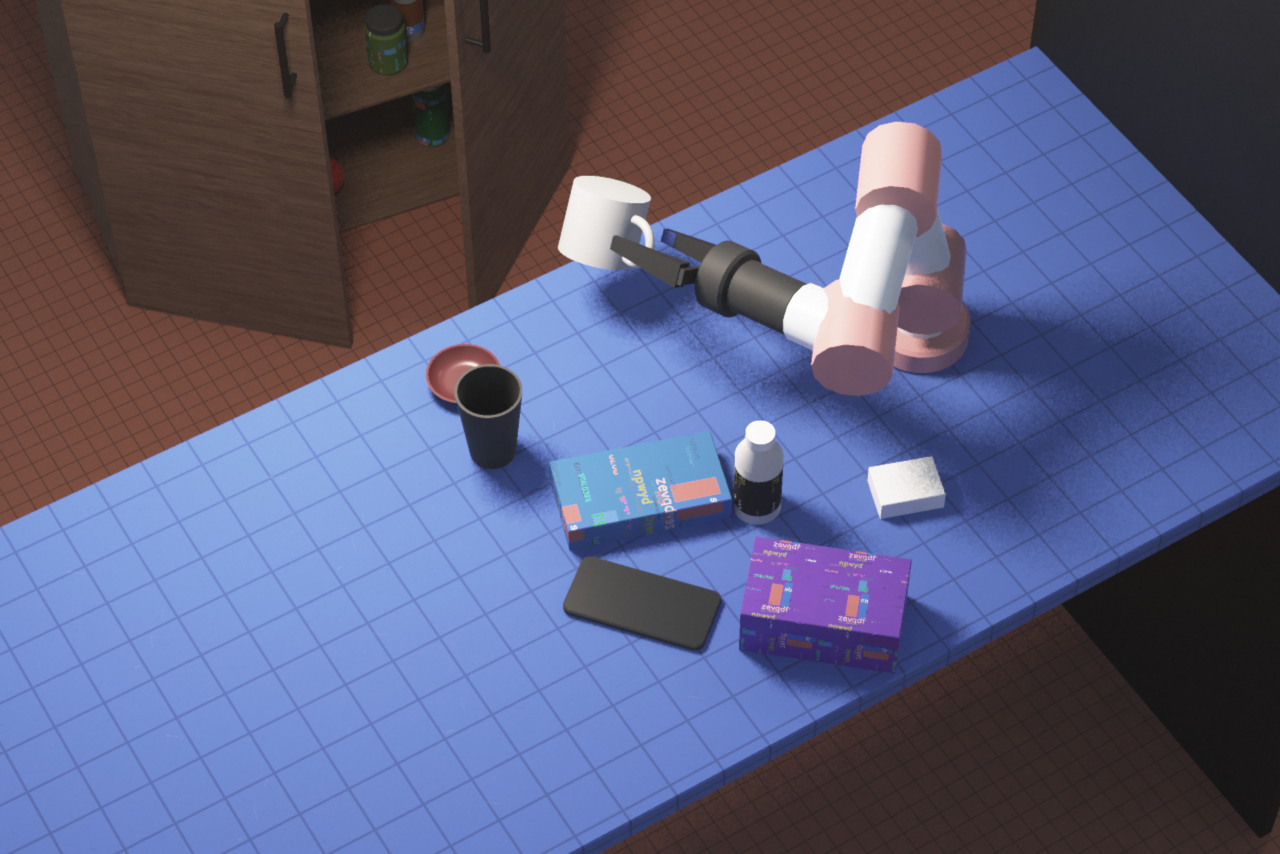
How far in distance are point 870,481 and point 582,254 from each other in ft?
1.302

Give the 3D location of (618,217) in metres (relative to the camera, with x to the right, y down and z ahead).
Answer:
(-0.023, -0.225, 3.139)

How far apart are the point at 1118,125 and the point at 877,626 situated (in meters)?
0.810

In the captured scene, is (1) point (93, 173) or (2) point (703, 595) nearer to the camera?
(2) point (703, 595)

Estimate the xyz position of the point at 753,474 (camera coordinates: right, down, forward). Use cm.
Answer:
(11.7, 4.9, 300.5)

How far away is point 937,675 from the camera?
4.046 metres

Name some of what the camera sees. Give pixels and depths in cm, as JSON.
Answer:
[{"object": "bottle", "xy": [758, 475], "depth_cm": 300.5}, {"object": "box", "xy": [906, 487], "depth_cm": 307.2}]

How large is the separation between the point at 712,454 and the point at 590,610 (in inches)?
8.76

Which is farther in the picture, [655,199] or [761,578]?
[655,199]

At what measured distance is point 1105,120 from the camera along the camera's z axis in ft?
11.243

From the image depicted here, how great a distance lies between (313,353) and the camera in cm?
440.0

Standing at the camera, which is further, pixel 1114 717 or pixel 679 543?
pixel 1114 717

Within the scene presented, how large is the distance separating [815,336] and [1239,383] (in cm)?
51.2

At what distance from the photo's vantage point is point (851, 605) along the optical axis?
115.41 inches

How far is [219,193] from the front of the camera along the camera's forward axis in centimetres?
418.7

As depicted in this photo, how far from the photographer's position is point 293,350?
4404 mm

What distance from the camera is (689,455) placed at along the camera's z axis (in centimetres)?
308.7

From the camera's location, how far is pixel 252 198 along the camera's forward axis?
4.177 meters
